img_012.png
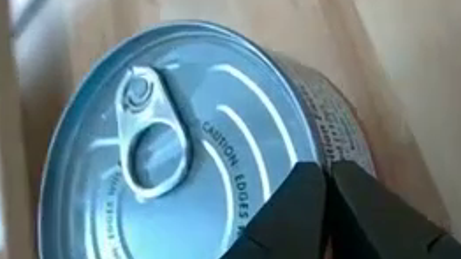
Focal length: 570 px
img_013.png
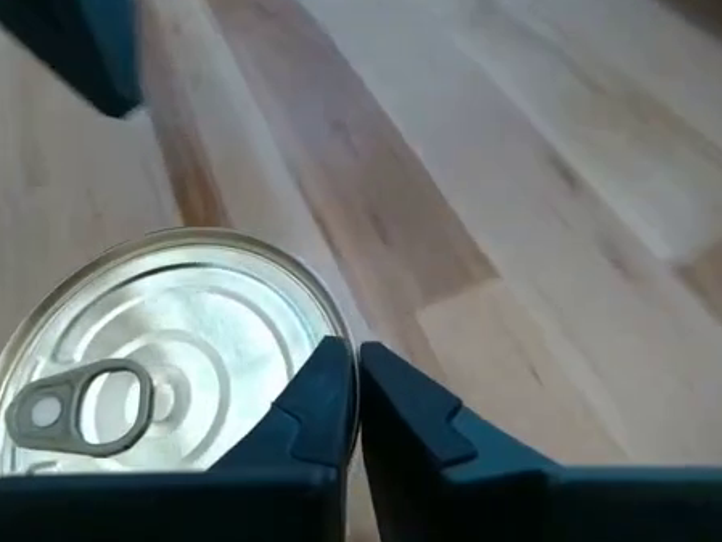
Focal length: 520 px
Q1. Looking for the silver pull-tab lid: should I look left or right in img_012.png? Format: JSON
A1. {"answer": "left"}

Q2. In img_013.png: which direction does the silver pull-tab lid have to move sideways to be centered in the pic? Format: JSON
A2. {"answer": "right"}

